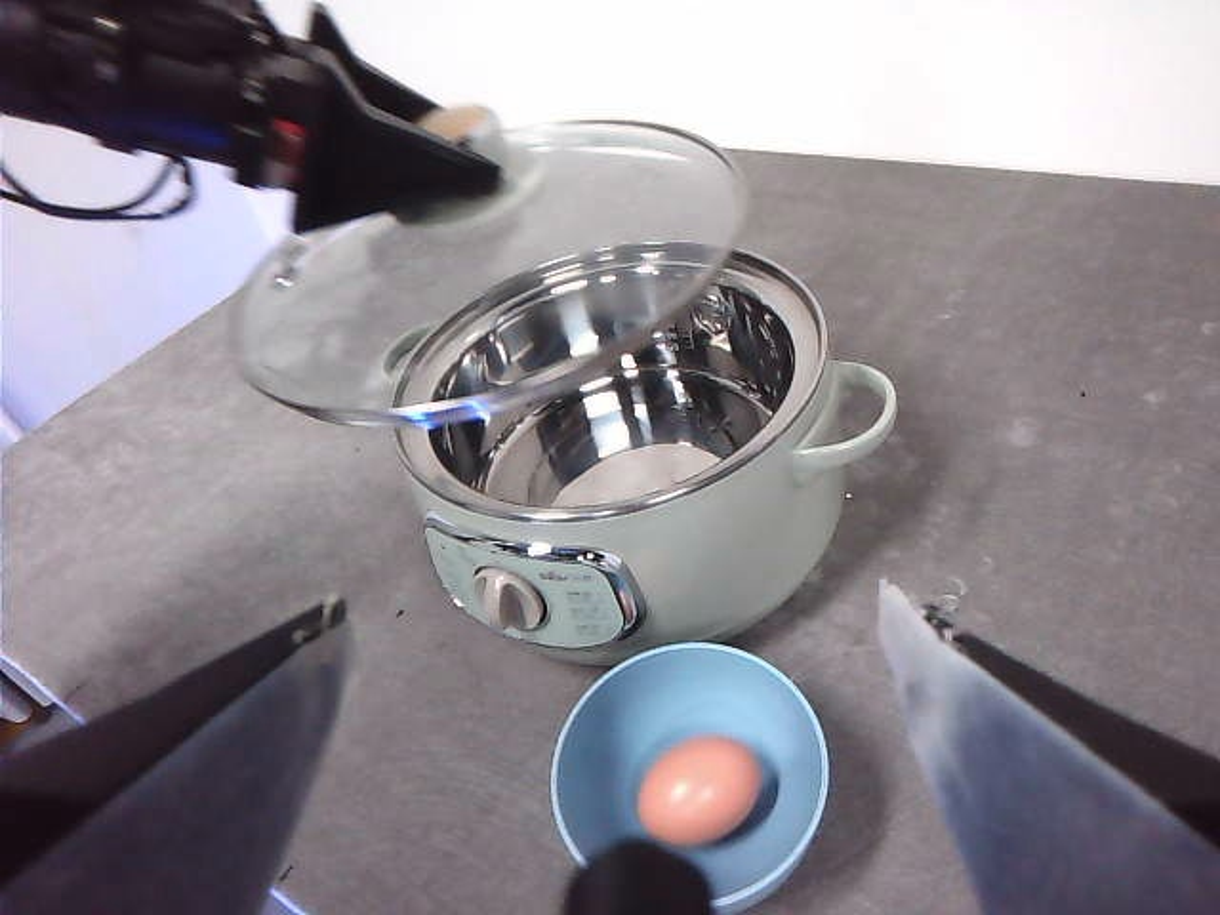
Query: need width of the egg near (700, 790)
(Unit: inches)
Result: About 2.1 in, judging by the image.
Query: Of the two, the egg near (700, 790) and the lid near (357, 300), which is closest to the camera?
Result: The egg, I think.
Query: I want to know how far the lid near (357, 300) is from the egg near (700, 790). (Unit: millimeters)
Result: About 293 mm, straight-line.
